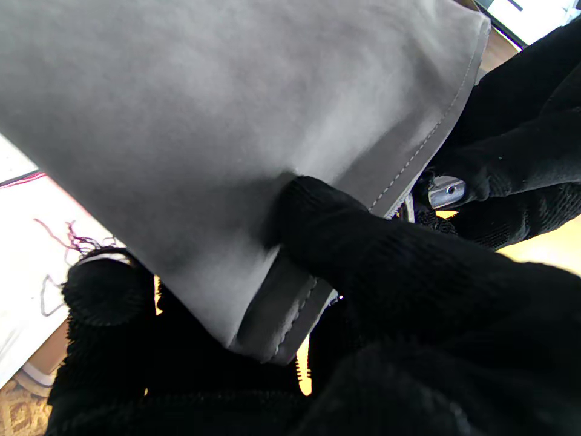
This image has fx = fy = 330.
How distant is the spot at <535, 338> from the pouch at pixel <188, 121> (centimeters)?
approximately 9.3 centimeters
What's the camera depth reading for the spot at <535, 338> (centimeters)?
approximately 5.1 centimeters
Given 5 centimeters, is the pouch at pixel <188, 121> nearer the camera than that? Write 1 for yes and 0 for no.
0
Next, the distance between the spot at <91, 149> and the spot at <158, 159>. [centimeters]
approximately 1.7 centimeters
